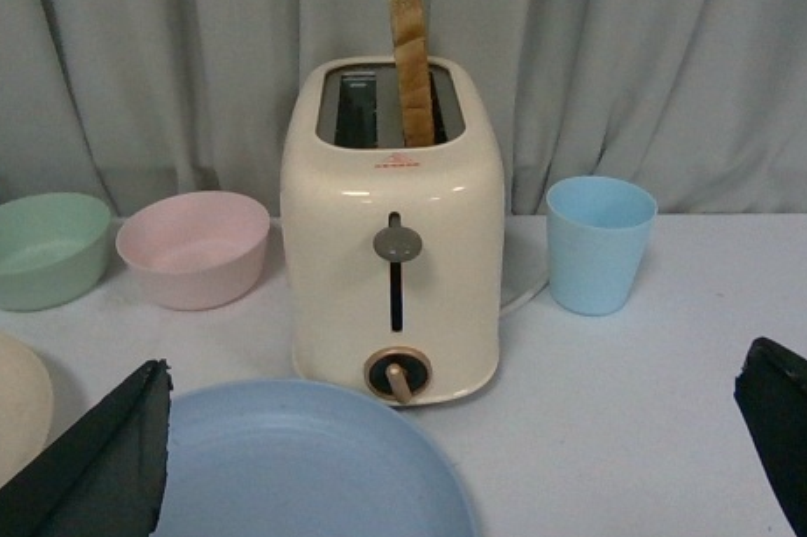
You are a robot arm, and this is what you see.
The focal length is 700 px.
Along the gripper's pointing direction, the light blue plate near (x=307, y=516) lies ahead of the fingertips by 162 mm.
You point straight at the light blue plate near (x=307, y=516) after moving 42 mm left and 259 mm down.
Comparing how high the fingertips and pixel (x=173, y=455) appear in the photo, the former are higher.
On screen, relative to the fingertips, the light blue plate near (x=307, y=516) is lower.
